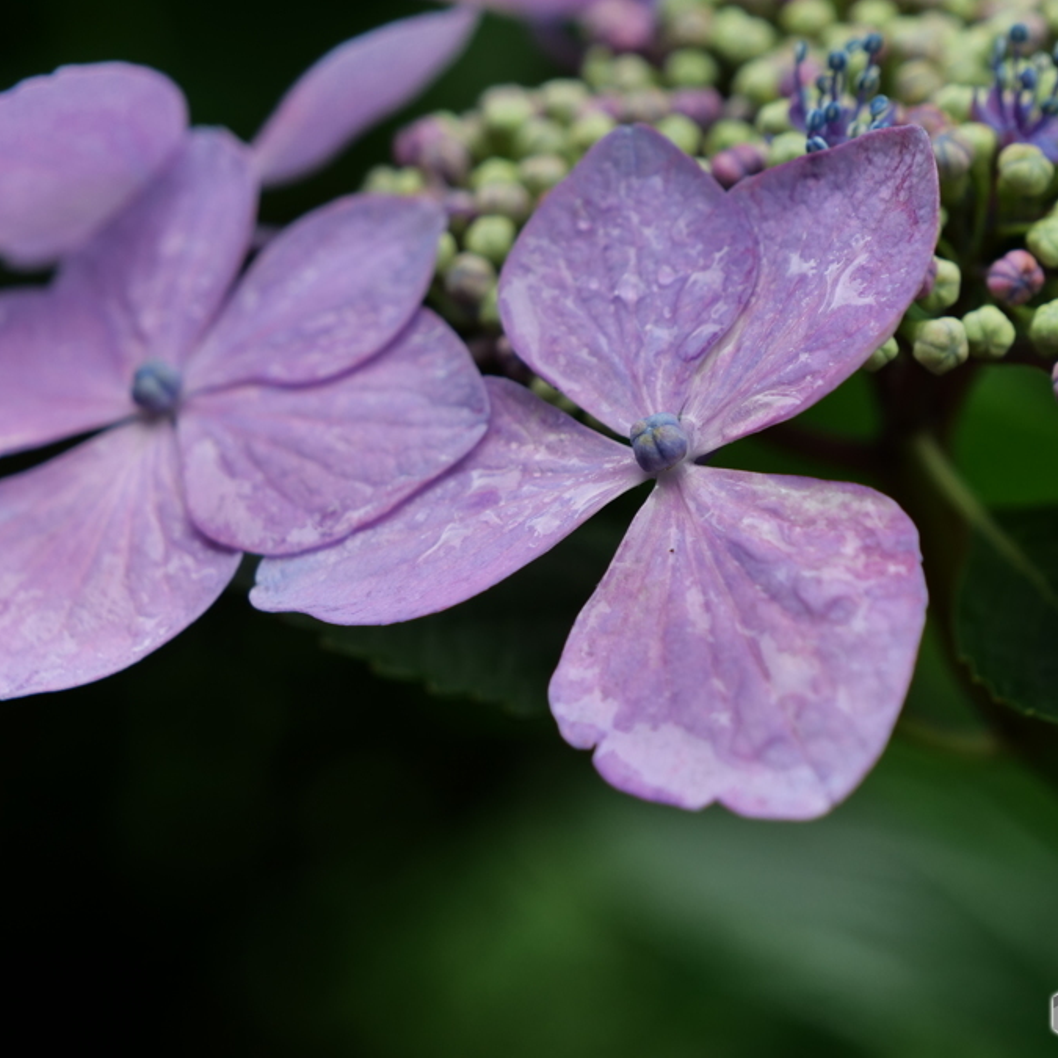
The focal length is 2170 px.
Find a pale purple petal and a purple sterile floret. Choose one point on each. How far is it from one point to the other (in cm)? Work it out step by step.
Pale purple petal: at (460, 522), depth ≈ 10.3 cm
Purple sterile floret: at (713, 550), depth ≈ 9.9 cm
Gap across the image ≈ 1.2 cm
Depth gap = 10.3 - 9.9 = 0.4 cm
Total distance = √(gap across the image² + depth gap²) = √(1.2² + 0.4²) = 1.3 cm
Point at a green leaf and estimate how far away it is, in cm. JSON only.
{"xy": [492, 629], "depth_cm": 11.8}
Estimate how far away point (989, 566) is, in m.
0.116
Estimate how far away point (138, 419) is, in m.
0.120
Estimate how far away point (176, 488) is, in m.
0.114
